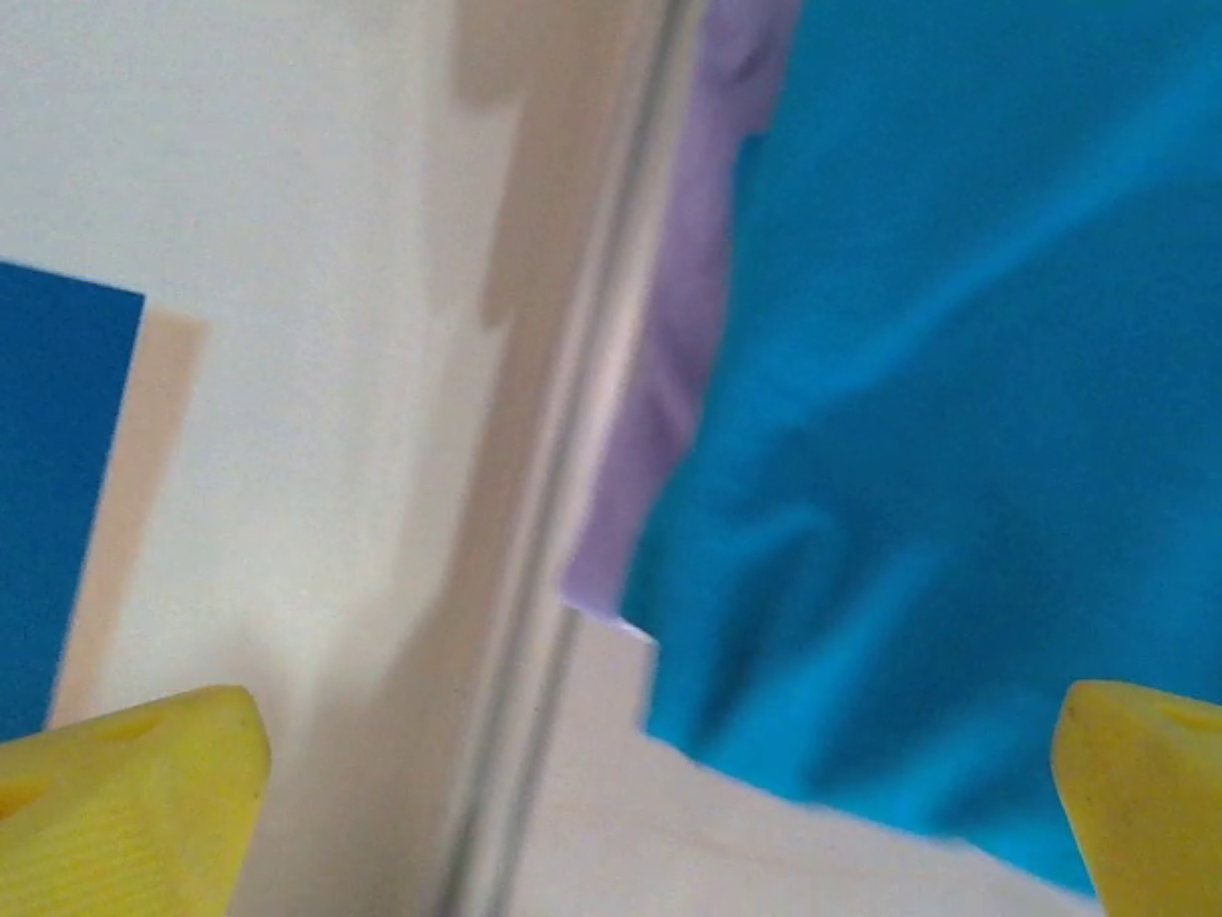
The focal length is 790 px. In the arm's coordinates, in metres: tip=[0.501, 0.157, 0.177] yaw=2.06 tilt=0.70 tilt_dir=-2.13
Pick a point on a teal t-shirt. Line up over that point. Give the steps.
Teal t-shirt: pixel (985, 395)
Where the gripper would land: (807, 644)
Offset right in the image ≈ 0.038 m
Offset up in the image ≈ 0.054 m
Image right, in the arm's axes = (cos(yaw), sin(yaw)) = (cos(2.06), sin(2.06)) = (-0.470, 0.883)
Image up, in the arm's axes = (-sin(yaw), cos(yaw)) = (-0.883, -0.470)
Move = offset right × image right + offset up × image up = 0.038 × (-0.470, 0.883) + 0.054 × (-0.883, -0.470) = (-0.066, 0.008) m
Goal = tip + move = (0.501, 0.157) + (-0.066, 0.008) = (0.435, 0.165) m
Distance to move = √((-0.066)² + 0.008²) = 0.066 m
Lined up before the move (within 0.02 m)? 0.066 ≥ 0.02, so no
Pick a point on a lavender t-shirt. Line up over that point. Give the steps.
Lavender t-shirt: pixel (694, 254)
Where the gripper would land: (807, 644)
Offset right in the image ≈ -0.036 m
Offset up in the image ≈ 0.105 m
Image right, in the arm's axes = (cos(yaw), sin(yaw)) = (cos(2.06), sin(2.06)) = (-0.470, 0.883)
Image up, in the arm's axes = (-sin(yaw), cos(yaw)) = (-0.883, -0.470)
Move = offset right × image right + offset up × image up = -0.036 × (-0.470, 0.883) + 0.105 × (-0.883, -0.470) = (-0.076, -0.081) m
Goal = tip + move = (0.501, 0.157) + (-0.076, -0.081) = (0.425, 0.076) m
Distance to move = √((-0.076)² + (-0.081)²) = 0.111 m
Lined up before the move (within 0.02 m)? 0.111 ≥ 0.02, so no
